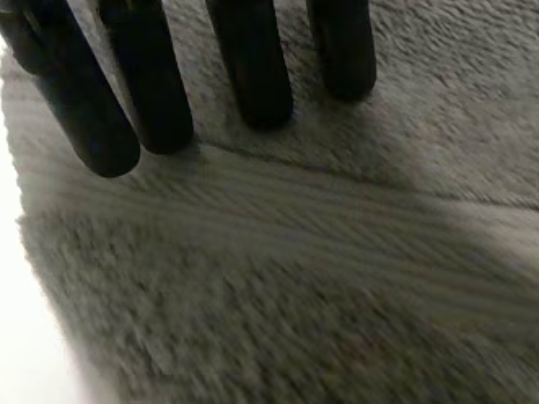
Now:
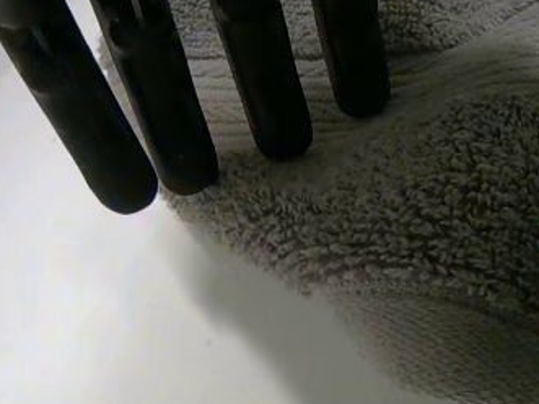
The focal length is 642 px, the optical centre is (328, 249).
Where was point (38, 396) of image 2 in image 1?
out of view
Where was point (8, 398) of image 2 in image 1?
out of view
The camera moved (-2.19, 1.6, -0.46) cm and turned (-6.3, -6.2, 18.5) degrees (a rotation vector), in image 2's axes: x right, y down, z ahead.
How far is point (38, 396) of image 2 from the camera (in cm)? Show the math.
Match in image 1: out of view, so can't triangulate
Depth by eye: about 18.9 cm
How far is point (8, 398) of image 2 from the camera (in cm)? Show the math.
Match in image 1: out of view, so can't triangulate
Depth by eye: about 19.8 cm
